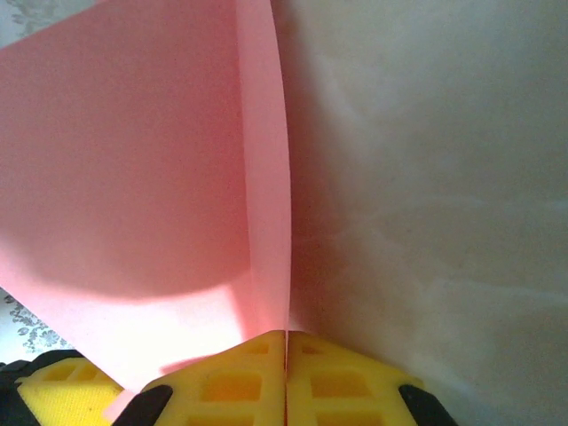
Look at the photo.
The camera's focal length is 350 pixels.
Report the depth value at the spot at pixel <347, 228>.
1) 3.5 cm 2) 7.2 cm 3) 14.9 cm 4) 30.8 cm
2)
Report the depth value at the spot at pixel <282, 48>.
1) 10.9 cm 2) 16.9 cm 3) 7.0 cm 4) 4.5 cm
3)
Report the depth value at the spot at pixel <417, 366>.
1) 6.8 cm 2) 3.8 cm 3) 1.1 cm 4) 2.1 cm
1)
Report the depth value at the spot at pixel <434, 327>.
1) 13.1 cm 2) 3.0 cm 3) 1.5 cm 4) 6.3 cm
4)
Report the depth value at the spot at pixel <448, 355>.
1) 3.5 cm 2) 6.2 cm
2)
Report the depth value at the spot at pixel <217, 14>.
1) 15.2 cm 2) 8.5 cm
2)
